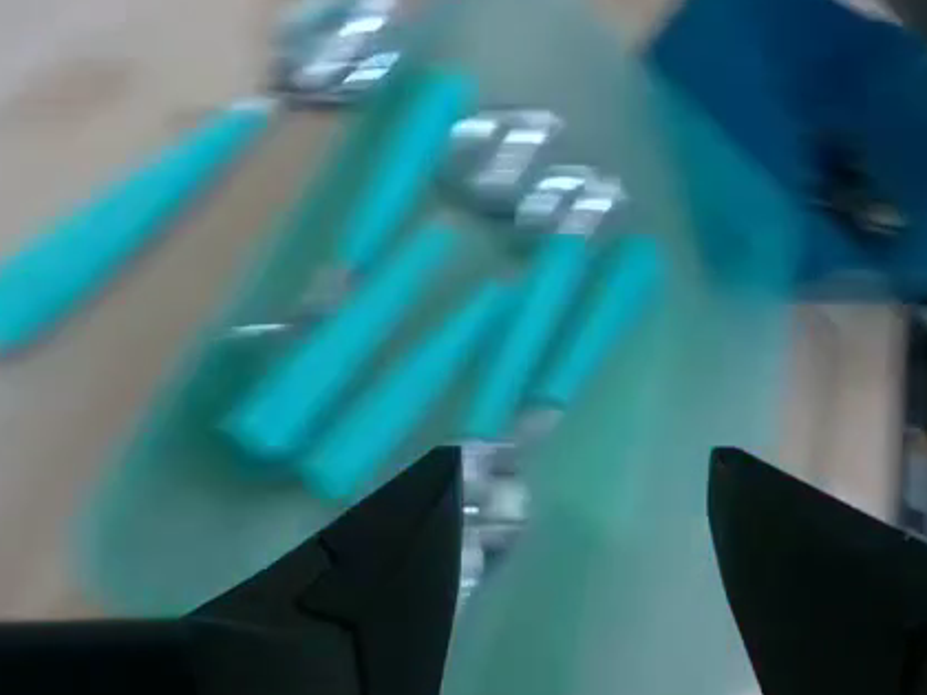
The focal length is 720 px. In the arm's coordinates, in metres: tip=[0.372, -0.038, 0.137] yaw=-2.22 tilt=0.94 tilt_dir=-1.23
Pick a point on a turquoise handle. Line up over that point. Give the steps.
Turquoise handle: at (12, 305)
Going straight down, the gripper lands at: (278, 563)
Gap right in the picture ~ -0.081 m
Gap up in the picture ~ 0.058 m
Picture right, in the arm's axes = (cos(yaw), sin(yaw)) = (cos(-2.22), sin(-2.22)) = (-0.605, -0.797)
Picture up, in the arm's axes = (-sin(yaw), cos(yaw)) = (0.797, -0.605)
Move = gap right * picture right + gap up * picture up = -0.081 * (-0.605, -0.797) + 0.058 * (0.797, -0.605) = (0.095, 0.029) m
Target = tip + move = (0.372, -0.038) + (0.095, 0.029) = (0.467, -0.009) m
Distance to move = sqrt(0.095**2 + 0.029**2) = 0.099 m
Lined up already (within 0.02 m)? 0.099 >= 0.02, so no
